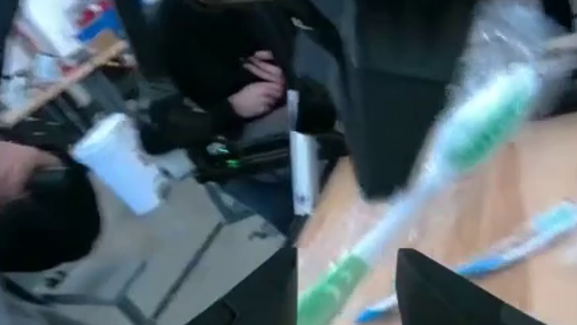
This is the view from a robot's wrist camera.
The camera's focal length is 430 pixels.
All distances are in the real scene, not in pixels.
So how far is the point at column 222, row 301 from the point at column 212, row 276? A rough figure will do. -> 198 centimetres
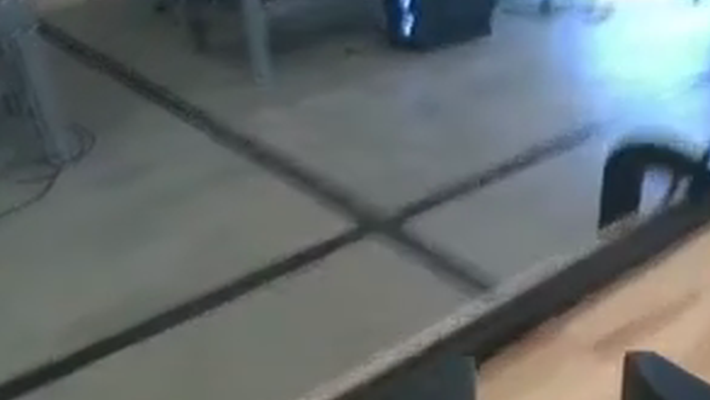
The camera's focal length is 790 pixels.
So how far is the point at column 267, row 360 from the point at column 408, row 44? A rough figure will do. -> 220 centimetres
